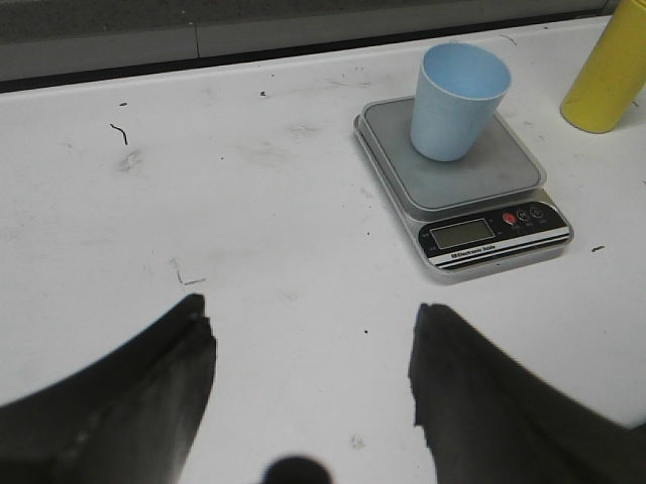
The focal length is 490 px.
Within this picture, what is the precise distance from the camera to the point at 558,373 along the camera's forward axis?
0.383 meters

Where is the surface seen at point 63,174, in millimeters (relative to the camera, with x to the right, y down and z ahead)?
(-240, -41, 458)

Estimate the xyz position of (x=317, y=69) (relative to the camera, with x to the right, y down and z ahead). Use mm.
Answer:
(-8, -180, 594)

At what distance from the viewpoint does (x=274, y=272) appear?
16.33 inches

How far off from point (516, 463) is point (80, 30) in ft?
1.809

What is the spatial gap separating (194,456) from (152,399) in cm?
27.7

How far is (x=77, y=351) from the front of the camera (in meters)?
0.360

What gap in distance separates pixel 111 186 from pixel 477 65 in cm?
34.6

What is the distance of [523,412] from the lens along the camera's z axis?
7.4 cm

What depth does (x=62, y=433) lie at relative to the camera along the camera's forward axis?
63mm

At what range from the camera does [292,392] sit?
0.356m

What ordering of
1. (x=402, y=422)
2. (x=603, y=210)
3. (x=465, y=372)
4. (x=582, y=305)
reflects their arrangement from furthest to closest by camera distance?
(x=603, y=210), (x=582, y=305), (x=402, y=422), (x=465, y=372)

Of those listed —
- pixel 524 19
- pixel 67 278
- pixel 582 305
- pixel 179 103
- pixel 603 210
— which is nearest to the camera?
pixel 67 278

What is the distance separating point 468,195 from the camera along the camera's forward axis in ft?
1.441

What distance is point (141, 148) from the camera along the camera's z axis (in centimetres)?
48.7

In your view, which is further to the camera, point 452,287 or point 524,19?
point 524,19

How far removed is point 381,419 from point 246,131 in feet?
1.018

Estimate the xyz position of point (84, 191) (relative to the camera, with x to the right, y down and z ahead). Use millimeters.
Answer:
(-216, -26, 449)

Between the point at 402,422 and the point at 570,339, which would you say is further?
the point at 570,339

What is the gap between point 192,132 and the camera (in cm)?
50.8

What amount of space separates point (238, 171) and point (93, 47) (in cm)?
20.9

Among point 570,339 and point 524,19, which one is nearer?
point 570,339

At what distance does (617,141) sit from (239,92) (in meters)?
0.426
